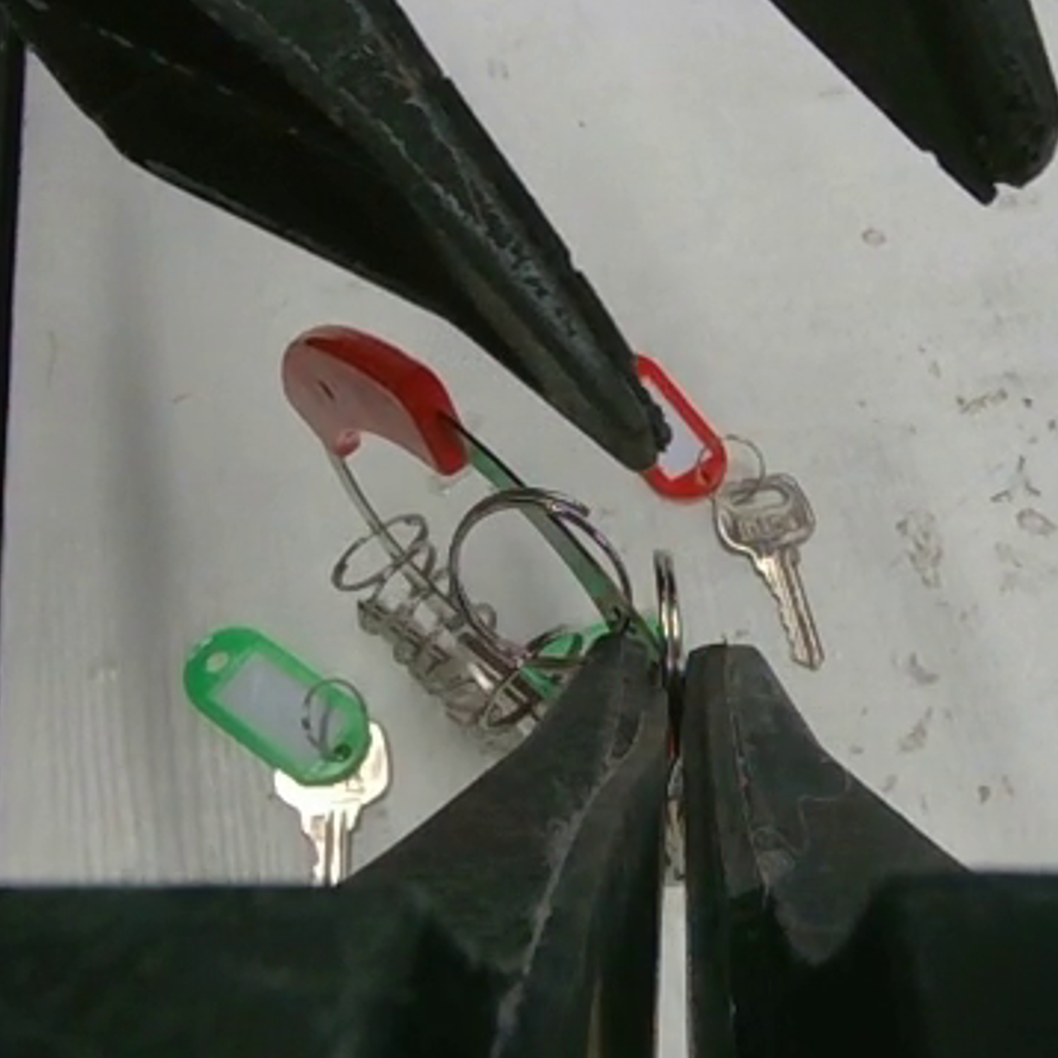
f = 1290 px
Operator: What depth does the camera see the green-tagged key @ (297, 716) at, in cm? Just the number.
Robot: 29.7
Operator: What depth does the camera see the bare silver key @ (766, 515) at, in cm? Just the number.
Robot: 33.4
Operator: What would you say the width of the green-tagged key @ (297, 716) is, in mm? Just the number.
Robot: 23
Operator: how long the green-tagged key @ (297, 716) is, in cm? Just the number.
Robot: 4.8
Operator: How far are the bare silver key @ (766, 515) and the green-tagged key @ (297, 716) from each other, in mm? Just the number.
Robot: 125
